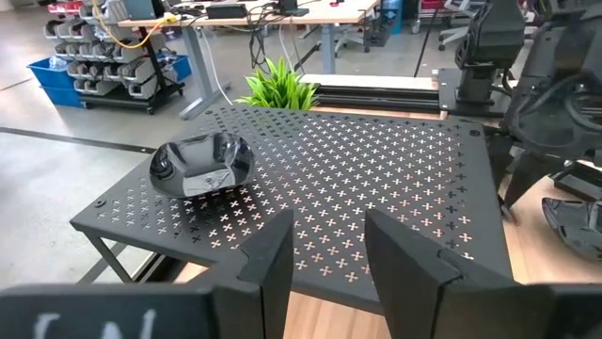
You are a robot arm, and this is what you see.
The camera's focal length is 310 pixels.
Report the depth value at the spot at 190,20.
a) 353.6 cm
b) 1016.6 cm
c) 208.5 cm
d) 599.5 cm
c
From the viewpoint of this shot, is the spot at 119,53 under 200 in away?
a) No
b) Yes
b
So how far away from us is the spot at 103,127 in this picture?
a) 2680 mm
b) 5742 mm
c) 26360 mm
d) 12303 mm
a
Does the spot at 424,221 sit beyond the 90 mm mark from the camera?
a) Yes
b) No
a
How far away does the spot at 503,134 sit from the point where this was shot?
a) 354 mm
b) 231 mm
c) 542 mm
a
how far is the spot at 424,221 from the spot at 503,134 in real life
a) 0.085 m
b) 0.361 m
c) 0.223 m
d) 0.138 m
c
